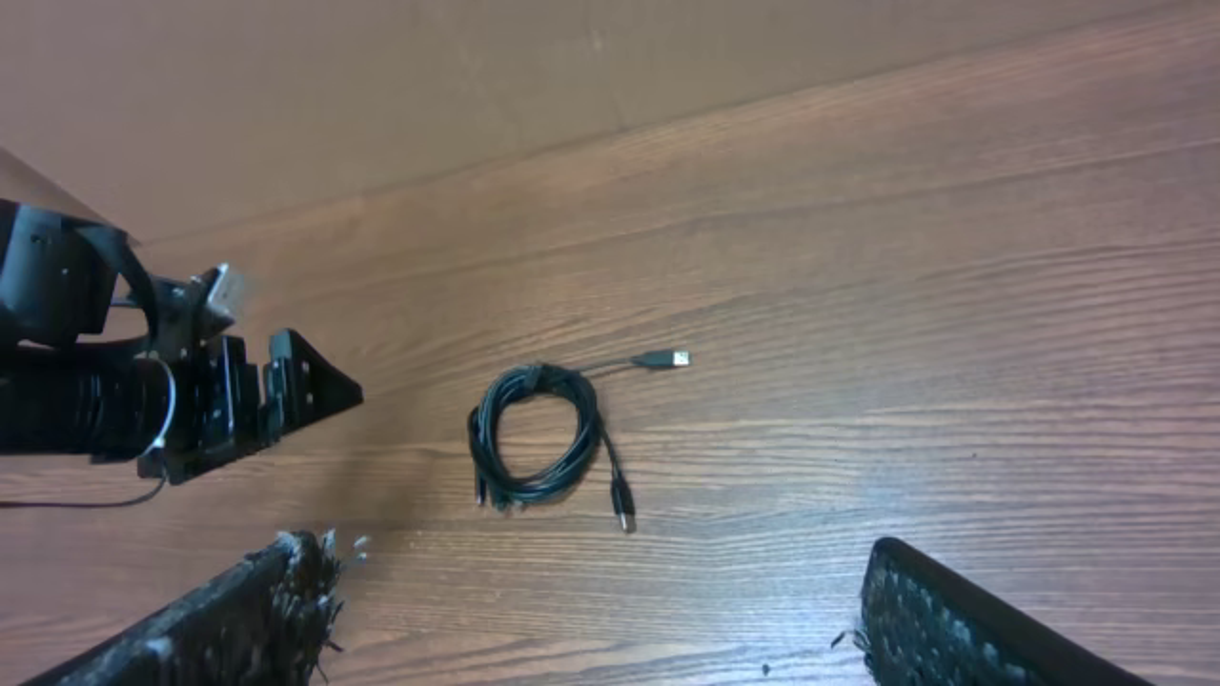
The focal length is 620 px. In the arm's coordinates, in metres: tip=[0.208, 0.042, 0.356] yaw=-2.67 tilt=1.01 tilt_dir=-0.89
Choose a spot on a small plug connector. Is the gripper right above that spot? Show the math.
Small plug connector: pixel (620, 492)
Going straight down, the gripper lands at: (787, 679)
Gap right in the image ≈ -0.109 m
Gap up in the image ≈ 0.133 m
Image right, in the arm's axes = (cos(yaw), sin(yaw)) = (cos(-2.67), sin(-2.67)) = (-0.891, -0.454)
Image up, in the arm's axes = (-sin(yaw), cos(yaw)) = (0.454, -0.891)
Move = gap right × image right + gap up × image up = -0.109 × (-0.891, -0.454) + 0.133 × (0.454, -0.891) = (0.158, -0.069) m
New position = tip + move = (0.208, 0.042) + (0.158, -0.069) = (0.366, -0.027) m
Distance to move = √(0.158² + (-0.069)²) = 0.172 m
Lined up (within 0.02 m)? 0.172 ≥ 0.02, so no
